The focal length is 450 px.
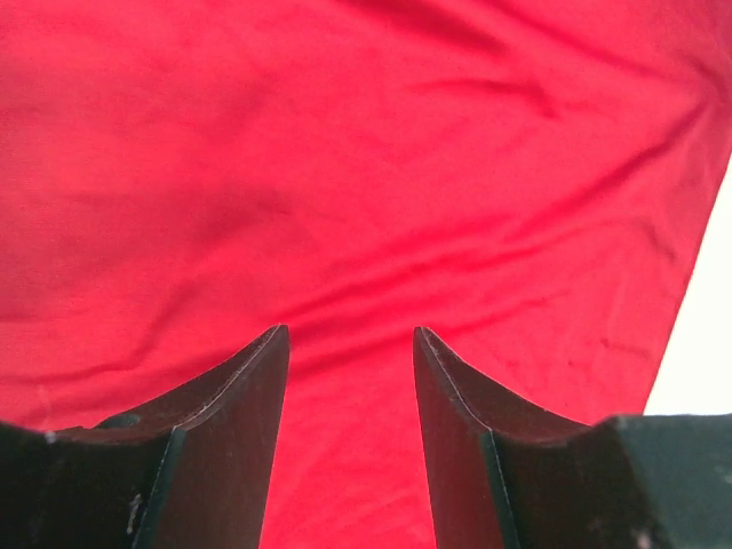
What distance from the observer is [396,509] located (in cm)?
30.5

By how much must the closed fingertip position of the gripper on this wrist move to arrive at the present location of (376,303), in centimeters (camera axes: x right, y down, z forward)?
(1.0, -0.6, 8.8)

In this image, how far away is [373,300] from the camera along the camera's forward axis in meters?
0.24

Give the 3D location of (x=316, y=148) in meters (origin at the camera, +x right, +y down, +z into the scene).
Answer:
(-0.023, -0.057, 0.195)

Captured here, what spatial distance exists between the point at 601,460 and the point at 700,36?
34.5cm

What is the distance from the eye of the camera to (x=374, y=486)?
0.29 meters

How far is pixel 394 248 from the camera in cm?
23.0

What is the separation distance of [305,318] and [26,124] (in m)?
0.13

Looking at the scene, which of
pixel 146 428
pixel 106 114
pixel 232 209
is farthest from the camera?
pixel 232 209

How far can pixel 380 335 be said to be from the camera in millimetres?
246

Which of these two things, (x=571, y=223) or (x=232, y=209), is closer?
(x=232, y=209)

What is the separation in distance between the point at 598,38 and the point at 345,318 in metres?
0.20

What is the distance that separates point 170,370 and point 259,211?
8.2cm

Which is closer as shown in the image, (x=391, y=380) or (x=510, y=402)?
(x=510, y=402)

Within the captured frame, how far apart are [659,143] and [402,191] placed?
19.6cm

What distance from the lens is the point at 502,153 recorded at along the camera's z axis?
23.9 centimetres

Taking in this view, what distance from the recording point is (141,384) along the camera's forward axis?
19.7 cm

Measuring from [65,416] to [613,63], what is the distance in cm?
32.9

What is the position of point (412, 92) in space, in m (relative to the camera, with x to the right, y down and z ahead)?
(0.020, -0.086, 0.205)

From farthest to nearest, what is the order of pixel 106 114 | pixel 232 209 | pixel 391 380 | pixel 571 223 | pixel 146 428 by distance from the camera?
pixel 571 223 → pixel 391 380 → pixel 232 209 → pixel 106 114 → pixel 146 428

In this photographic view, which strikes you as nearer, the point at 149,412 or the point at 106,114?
the point at 149,412

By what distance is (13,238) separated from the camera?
0.16m

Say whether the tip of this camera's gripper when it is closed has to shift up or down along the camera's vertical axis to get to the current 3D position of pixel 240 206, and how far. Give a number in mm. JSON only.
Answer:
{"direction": "up", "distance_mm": 50}

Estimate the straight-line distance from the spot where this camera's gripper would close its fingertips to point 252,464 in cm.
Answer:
5.7

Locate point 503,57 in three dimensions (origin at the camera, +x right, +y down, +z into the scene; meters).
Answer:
(0.066, -0.110, 0.219)

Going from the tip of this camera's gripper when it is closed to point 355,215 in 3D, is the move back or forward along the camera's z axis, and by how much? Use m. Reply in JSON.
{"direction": "forward", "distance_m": 0.065}

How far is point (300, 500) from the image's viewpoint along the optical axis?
262 mm
